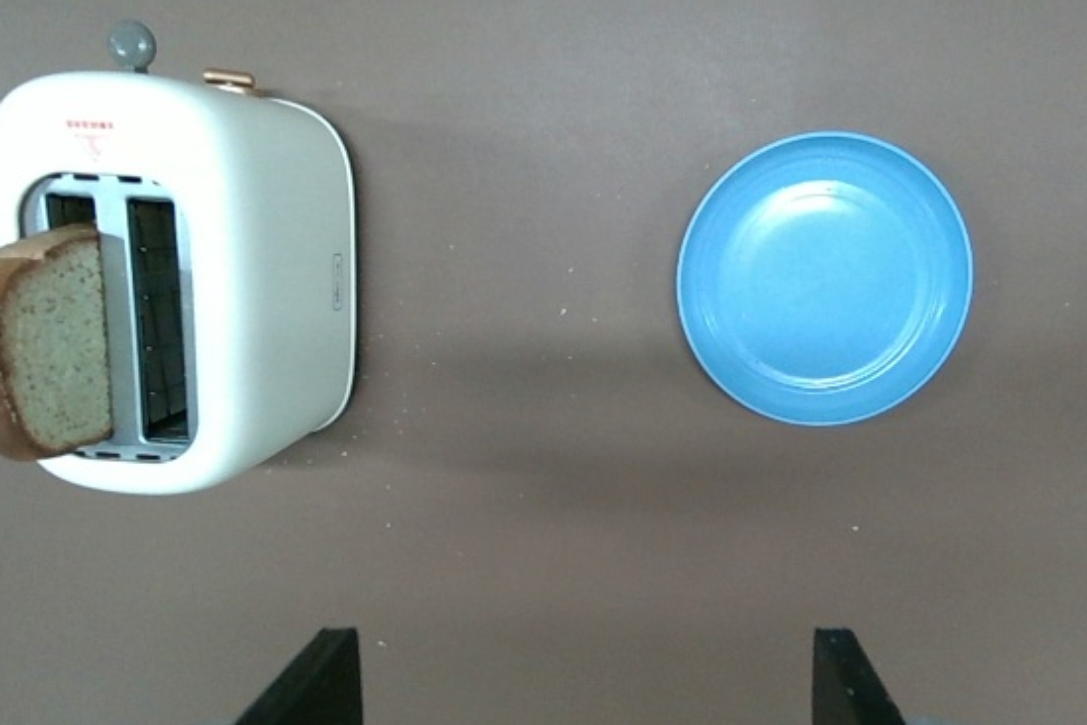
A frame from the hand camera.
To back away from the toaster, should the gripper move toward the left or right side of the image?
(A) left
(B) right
B
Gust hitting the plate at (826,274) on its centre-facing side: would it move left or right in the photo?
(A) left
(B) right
B
